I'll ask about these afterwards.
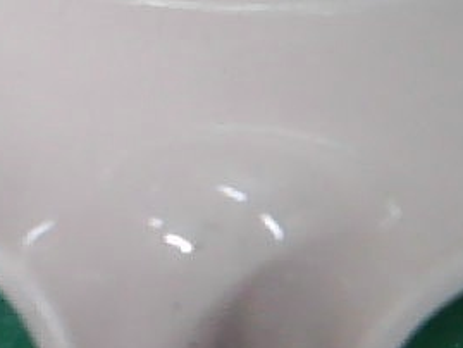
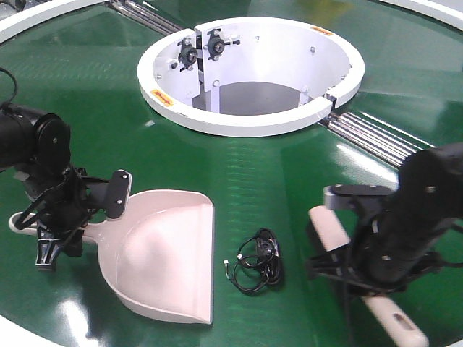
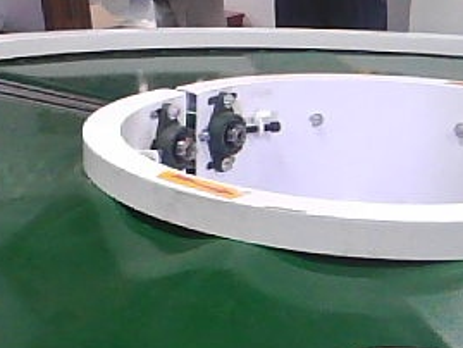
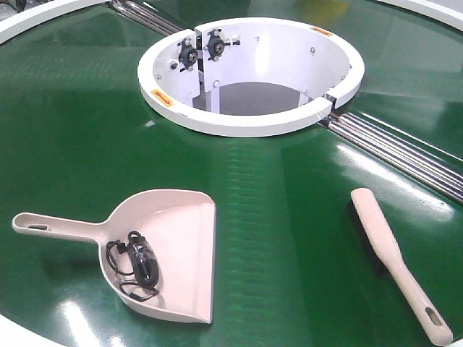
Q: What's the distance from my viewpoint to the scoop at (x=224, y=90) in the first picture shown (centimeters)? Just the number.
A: 11.6
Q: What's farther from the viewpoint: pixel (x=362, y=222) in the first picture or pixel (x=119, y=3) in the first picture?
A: pixel (x=119, y=3) in the first picture
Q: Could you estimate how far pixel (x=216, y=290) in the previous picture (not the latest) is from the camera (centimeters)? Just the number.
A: 58.7
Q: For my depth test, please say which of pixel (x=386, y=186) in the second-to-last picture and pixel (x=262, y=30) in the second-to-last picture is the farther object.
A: pixel (x=262, y=30) in the second-to-last picture
